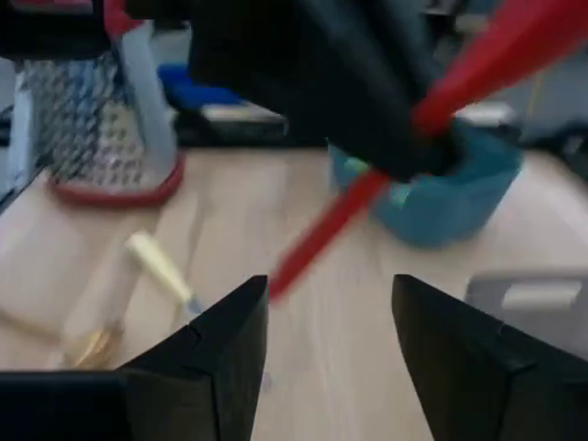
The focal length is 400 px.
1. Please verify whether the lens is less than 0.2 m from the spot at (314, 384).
no
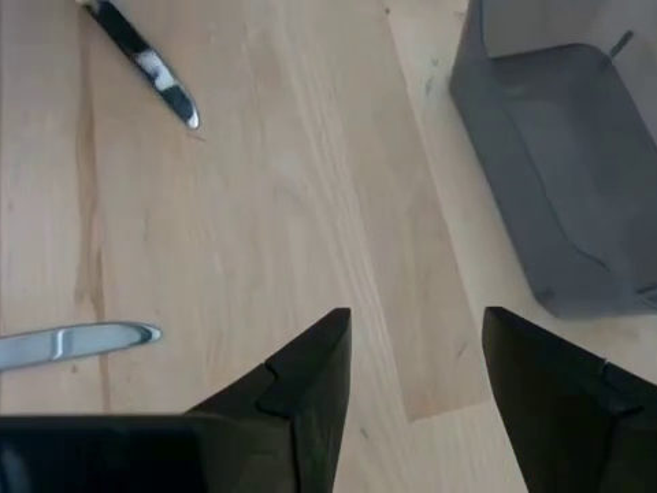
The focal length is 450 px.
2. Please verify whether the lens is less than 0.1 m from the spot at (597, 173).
no
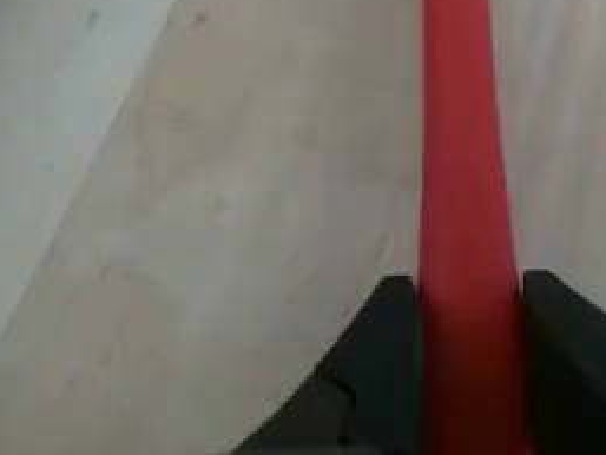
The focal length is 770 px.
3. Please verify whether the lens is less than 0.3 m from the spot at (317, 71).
yes
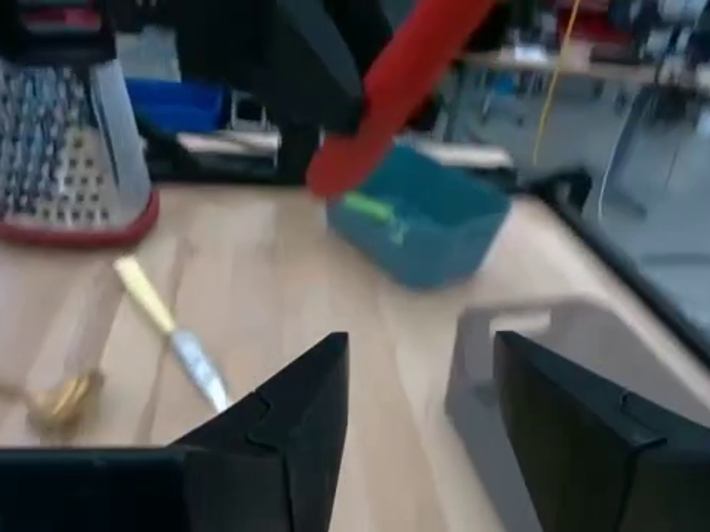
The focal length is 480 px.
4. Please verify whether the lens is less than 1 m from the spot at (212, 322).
yes
